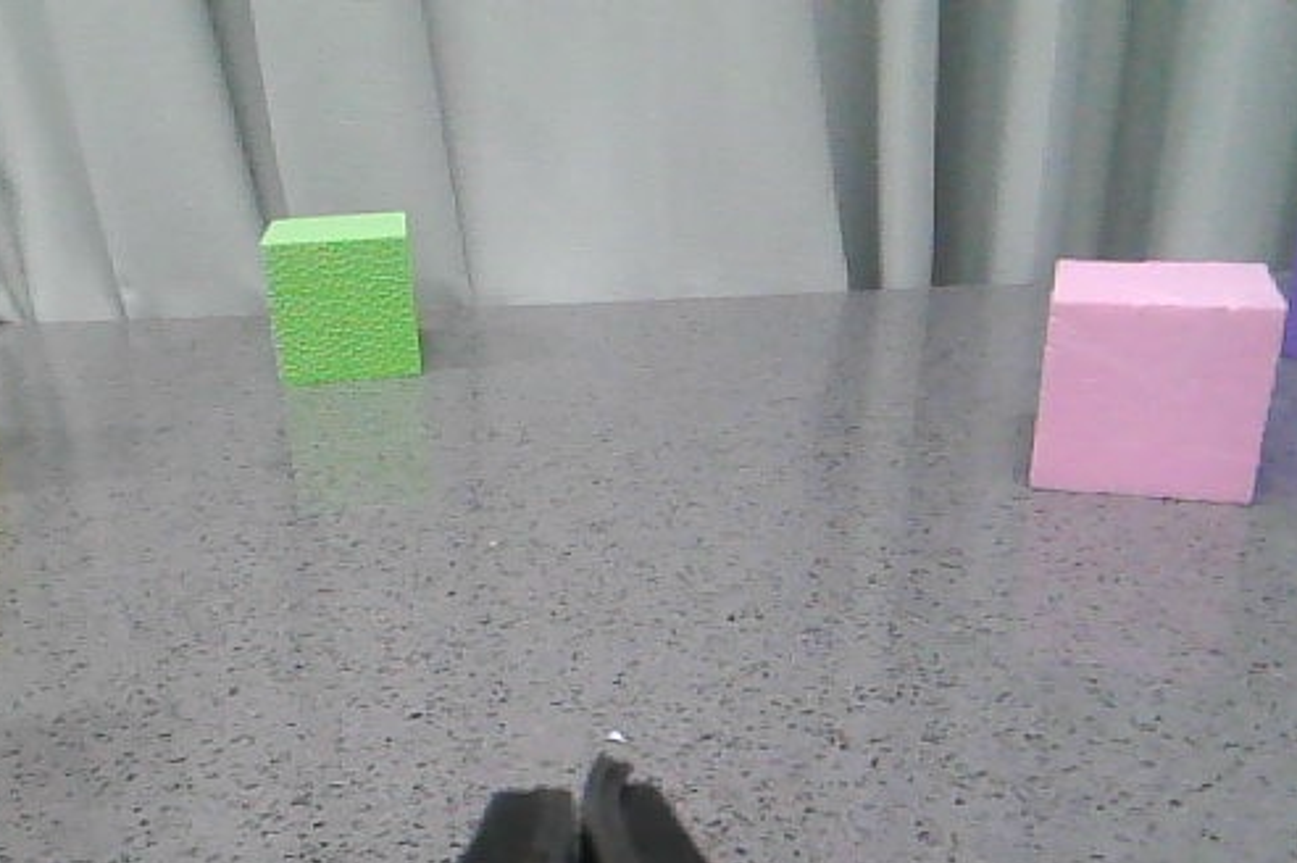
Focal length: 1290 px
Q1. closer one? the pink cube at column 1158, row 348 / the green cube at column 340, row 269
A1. The pink cube

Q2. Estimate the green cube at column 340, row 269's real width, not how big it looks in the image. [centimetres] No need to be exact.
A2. 6cm

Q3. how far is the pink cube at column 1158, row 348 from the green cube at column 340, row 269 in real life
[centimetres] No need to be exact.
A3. 32cm

